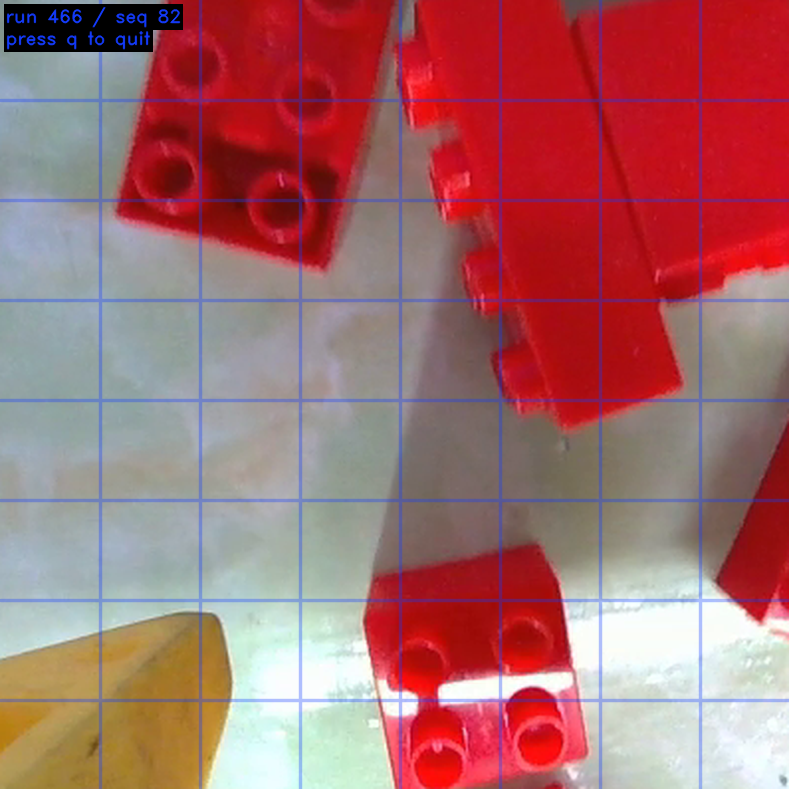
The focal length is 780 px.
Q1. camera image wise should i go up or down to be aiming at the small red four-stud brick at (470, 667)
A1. down

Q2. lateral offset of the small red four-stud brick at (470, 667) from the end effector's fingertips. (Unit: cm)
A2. 0.8 left

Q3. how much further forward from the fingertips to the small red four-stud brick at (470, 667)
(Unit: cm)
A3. 1.4

